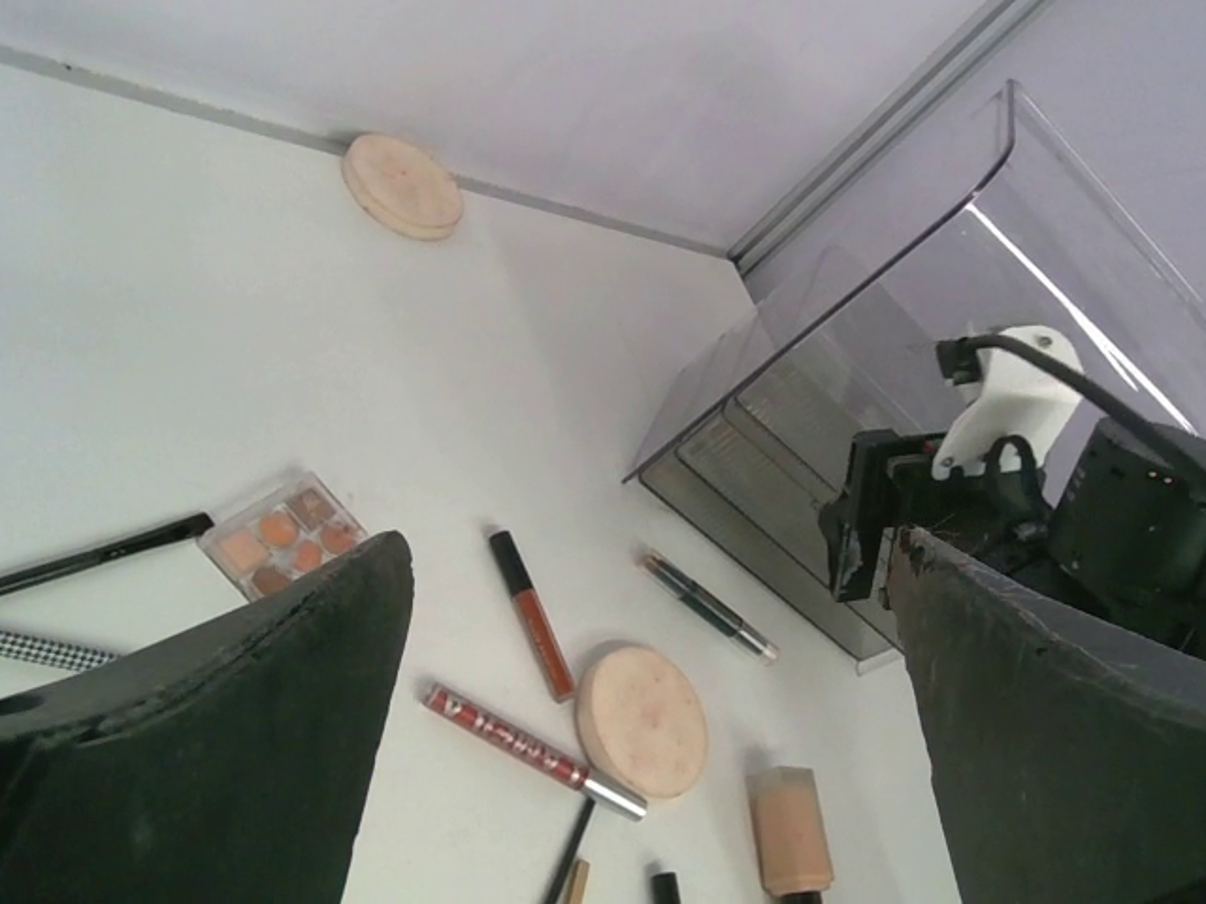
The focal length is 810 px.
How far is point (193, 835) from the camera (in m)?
0.080
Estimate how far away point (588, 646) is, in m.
0.485
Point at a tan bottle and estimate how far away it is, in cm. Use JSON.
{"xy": [790, 827], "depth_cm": 47.7}
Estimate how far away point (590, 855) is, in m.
0.414
